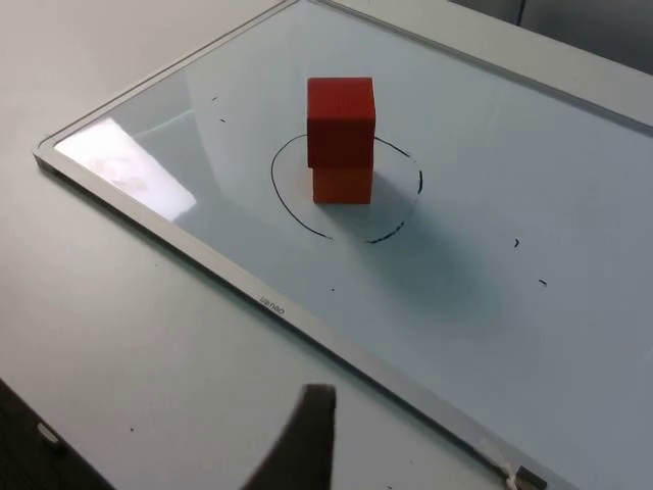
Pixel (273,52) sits 688mm from the camera.
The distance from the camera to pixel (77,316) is 457mm.
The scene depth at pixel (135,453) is 391mm.
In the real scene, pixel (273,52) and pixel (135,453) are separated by 464mm, point to point.
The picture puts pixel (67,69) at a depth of 665mm.
